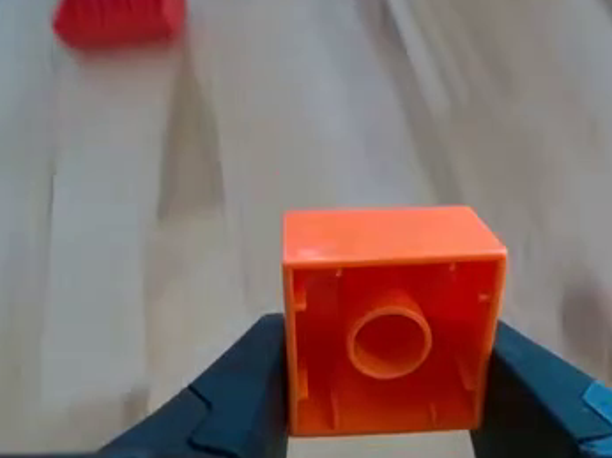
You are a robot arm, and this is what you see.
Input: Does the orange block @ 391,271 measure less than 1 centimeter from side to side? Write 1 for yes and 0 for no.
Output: 0
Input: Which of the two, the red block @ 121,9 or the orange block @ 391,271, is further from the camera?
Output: the red block
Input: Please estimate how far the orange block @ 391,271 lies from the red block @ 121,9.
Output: 26.2 centimeters
